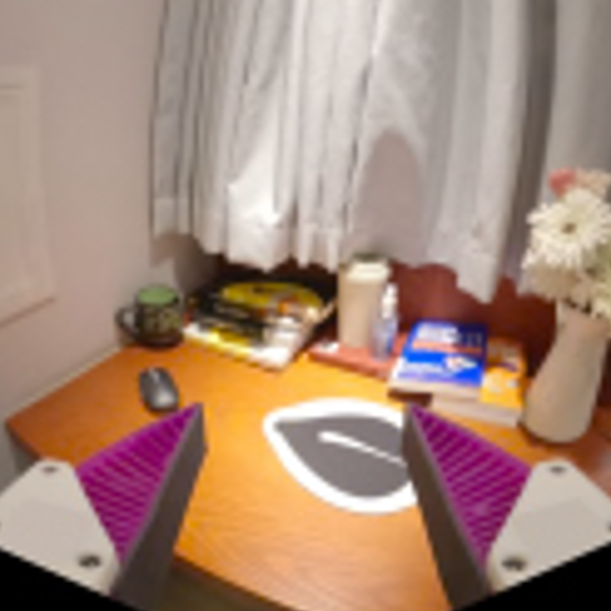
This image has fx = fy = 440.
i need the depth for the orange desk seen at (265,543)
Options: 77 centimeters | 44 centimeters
44 centimeters
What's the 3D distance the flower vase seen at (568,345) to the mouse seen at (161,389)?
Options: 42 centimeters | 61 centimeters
61 centimeters
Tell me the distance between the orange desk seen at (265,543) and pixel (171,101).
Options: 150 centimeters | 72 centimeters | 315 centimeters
72 centimeters
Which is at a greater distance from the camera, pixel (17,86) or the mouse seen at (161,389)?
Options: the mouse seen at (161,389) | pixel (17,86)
the mouse seen at (161,389)
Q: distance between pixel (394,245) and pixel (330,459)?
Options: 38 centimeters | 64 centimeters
38 centimeters
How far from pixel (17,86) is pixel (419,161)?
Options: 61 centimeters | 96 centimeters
61 centimeters
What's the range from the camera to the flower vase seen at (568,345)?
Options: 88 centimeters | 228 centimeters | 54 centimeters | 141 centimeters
54 centimeters
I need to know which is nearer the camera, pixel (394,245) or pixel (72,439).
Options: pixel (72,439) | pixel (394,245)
pixel (72,439)
